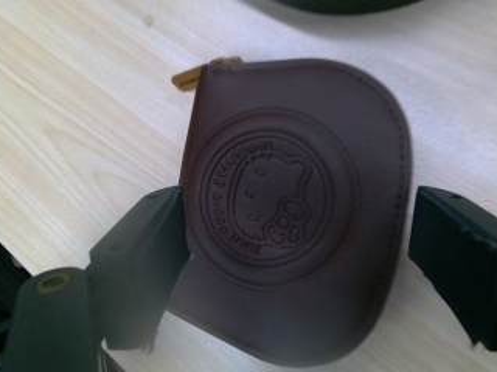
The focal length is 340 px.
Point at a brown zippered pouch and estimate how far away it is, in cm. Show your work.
Position in the image: (294, 180)
Opposite edges: (185, 195), (401, 226)
Size in pixels = sqrt((401 - 185)^2 + (226 - 195)^2) = 218 px
True size: about 7.7 cm
Distance from the camera = focal length * true size / size in pixels = 340 * 7.7 / 218 = 12.0 cm
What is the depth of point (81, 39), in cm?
17.8
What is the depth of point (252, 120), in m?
0.122
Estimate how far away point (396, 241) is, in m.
0.108
